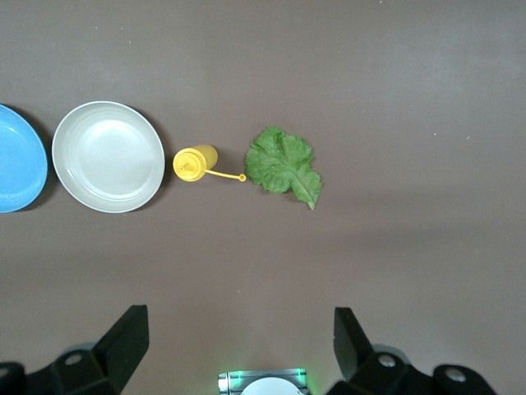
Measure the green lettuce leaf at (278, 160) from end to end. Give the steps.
Physical size ≈ 14.1 cm
Endpoints: (249, 149), (320, 178)
Apparent size = √((320 - 249)² + (178 - 149)²) = 77 px
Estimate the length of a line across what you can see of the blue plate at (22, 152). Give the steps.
Physical size ≈ 15.4 cm
Endpoints: (23, 119), (23, 206)
Apparent size = 206 - 119 = 87 px
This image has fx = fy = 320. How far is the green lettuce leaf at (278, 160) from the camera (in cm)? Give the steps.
Distance = focal length · physical size / apparent size = 320 · 14.1 / 77 = 58.6 cm
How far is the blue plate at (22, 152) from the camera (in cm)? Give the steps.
Distance = focal length · physical size / apparent size = 320 · 15.4 / 87 = 56.6 cm
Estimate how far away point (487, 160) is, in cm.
60.2
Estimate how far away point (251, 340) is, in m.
0.68
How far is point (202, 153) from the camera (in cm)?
46.2
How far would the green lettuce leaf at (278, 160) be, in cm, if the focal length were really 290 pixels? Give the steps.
Distance = focal length · physical size / apparent size = 290 · 14.1 / 77 = 53.1 cm
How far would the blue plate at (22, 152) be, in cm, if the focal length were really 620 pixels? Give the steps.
Distance = focal length · physical size / apparent size = 620 · 15.4 / 87 = 109.7 cm
